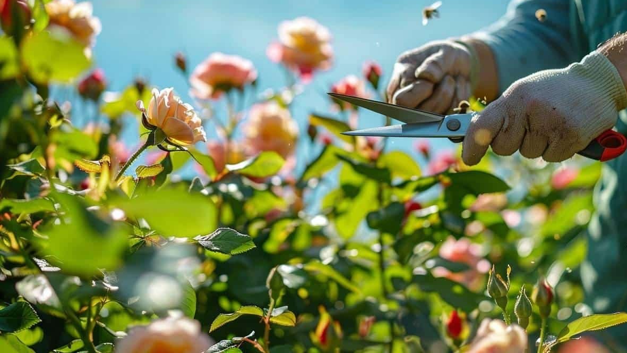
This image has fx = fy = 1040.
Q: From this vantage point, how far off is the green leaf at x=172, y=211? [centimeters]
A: 55.4 centimeters
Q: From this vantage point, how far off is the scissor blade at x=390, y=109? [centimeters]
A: 110.3 centimeters
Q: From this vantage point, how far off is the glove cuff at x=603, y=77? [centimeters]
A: 105.2 centimeters
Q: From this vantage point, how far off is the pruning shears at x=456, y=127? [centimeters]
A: 105.4 centimeters
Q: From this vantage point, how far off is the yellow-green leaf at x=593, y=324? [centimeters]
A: 81.4 centimeters
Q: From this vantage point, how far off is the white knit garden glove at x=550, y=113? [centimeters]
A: 101.5 centimeters
